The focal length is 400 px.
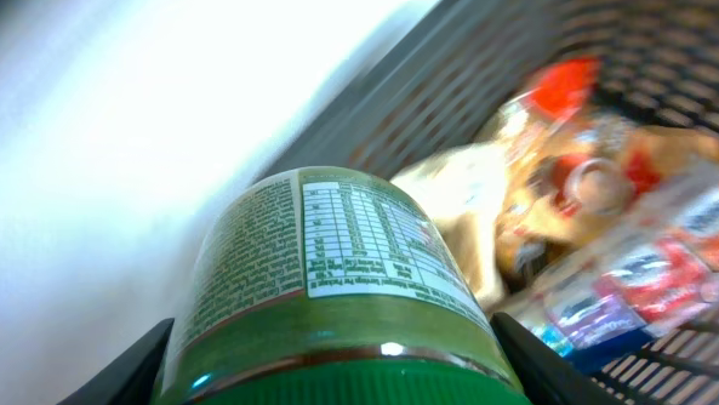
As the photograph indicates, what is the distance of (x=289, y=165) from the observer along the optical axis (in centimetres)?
28.5

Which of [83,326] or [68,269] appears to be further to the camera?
[83,326]

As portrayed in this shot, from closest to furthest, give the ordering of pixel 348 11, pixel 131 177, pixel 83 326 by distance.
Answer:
pixel 131 177 → pixel 348 11 → pixel 83 326

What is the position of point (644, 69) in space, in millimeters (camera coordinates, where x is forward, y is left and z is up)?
(384, -276, 129)

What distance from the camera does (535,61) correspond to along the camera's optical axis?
0.383m

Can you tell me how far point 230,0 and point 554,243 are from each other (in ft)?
1.225

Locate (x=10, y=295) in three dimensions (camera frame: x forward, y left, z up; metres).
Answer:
(0.408, 0.372, -0.099)

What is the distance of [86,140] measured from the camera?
13.91 inches

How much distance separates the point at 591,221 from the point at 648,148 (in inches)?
3.28

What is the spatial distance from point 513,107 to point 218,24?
294mm

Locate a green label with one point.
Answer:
(326, 255)

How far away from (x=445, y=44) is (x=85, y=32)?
0.911 feet

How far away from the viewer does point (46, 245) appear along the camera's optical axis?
1.302 ft

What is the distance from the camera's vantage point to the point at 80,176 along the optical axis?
37.1 cm

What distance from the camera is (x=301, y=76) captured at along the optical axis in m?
0.464

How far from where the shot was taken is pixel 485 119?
0.400 metres

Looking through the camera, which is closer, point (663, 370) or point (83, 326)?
point (663, 370)

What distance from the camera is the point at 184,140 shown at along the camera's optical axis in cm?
42.0
